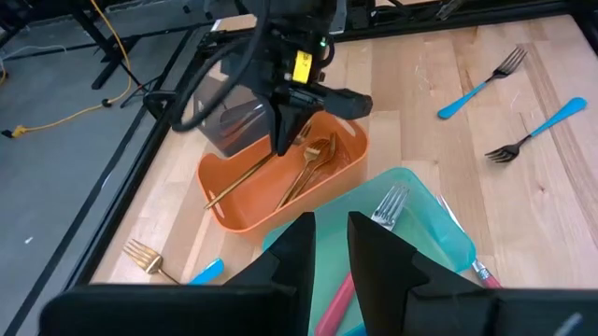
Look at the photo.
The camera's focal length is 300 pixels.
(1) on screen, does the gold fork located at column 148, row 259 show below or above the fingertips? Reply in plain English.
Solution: In the photo, the gold fork located at column 148, row 259 is below the fingertips.
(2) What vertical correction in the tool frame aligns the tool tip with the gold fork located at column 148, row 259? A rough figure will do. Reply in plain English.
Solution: In the tool frame, the up-or-down offset from the tool line to the gold fork located at column 148, row 259 is 206 mm down.
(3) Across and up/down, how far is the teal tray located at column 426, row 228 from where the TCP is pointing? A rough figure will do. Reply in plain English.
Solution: The alignment correction needed for the teal tray in the tool frame is 136 mm to the right and 129 mm down.
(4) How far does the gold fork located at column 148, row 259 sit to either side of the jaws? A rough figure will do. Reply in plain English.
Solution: Relative to the jaws, the side-to-side position of the gold fork located at column 148, row 259 is 226 mm to the left.
